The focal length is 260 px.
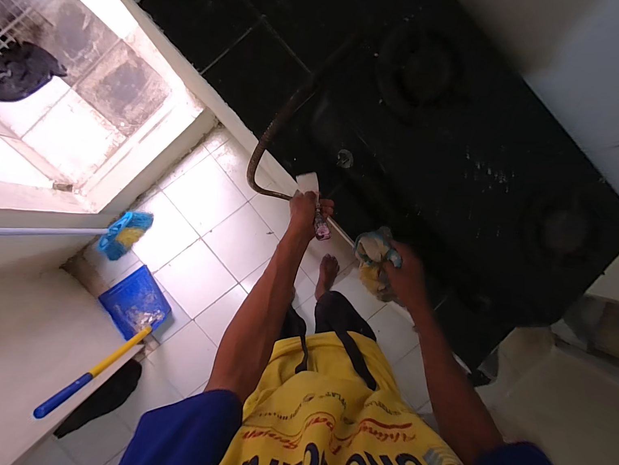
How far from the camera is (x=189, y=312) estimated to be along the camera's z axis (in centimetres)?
135.2

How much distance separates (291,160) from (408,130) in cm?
26.5

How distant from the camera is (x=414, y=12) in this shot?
1.730ft

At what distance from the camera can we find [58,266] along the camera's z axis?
123.8 cm

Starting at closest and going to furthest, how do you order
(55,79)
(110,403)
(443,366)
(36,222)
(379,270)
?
(443,366), (379,270), (36,222), (55,79), (110,403)

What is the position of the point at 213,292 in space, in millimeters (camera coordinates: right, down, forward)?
(-498, 311, 1360)

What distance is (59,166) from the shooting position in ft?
3.721

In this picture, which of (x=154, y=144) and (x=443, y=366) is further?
(x=154, y=144)

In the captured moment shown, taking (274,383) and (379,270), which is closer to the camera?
(274,383)

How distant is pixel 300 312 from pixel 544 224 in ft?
3.489

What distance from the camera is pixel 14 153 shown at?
1.037 m

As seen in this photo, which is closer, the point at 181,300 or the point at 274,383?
the point at 274,383

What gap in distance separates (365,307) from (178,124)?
1231mm

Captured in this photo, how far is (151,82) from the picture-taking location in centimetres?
115.6

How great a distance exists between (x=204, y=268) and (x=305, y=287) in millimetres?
532

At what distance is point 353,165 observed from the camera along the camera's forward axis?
0.579 metres

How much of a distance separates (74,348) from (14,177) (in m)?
0.705

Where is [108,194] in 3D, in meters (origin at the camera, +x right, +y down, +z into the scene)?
(-0.881, -0.165, 1.155)

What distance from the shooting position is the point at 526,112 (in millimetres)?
548

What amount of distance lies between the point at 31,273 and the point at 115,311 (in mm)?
367

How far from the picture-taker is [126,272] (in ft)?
4.369

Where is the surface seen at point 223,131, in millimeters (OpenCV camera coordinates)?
(-445, -518, 1351)

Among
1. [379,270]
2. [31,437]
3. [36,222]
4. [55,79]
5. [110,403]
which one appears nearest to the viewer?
[379,270]
